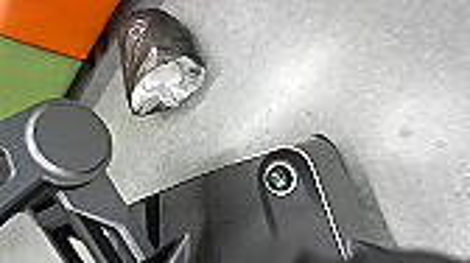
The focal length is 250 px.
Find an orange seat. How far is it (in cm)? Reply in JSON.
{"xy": [57, 23], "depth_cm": 101.3}
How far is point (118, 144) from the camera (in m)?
1.15
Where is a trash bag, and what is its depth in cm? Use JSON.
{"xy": [158, 43], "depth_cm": 79.3}
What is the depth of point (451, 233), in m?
0.50
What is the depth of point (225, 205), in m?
0.47
